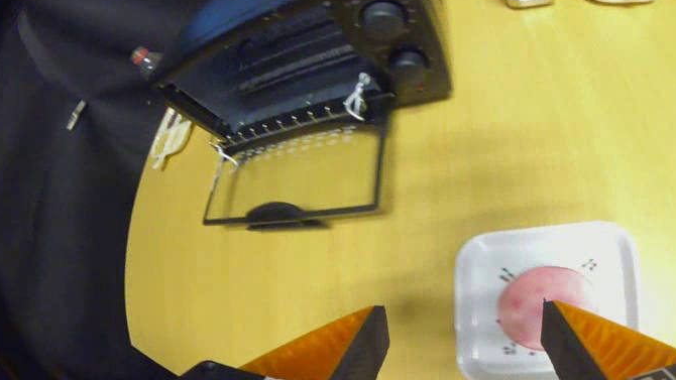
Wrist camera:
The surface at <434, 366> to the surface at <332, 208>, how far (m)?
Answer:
0.217 m
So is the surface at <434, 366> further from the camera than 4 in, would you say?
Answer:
yes
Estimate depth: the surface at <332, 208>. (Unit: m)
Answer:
0.370 m
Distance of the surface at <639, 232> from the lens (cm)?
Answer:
18.4 cm
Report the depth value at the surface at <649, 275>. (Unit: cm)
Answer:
16.4 cm
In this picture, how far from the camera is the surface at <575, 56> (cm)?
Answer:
28.8 cm
